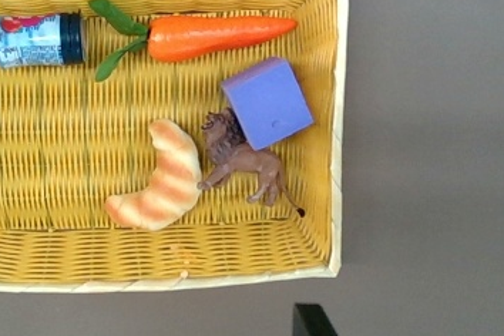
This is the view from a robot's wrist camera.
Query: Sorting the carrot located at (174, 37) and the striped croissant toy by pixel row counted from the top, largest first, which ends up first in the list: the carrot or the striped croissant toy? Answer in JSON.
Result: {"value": "the striped croissant toy"}
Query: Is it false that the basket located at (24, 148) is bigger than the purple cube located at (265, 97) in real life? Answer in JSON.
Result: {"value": "no"}
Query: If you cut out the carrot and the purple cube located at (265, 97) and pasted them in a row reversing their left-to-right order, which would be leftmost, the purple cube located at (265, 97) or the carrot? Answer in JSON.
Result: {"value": "the purple cube"}
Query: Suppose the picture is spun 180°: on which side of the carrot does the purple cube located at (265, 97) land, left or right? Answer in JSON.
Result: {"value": "left"}
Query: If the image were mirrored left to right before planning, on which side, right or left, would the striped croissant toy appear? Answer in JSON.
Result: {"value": "right"}
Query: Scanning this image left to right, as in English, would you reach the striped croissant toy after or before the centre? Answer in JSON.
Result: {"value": "before"}
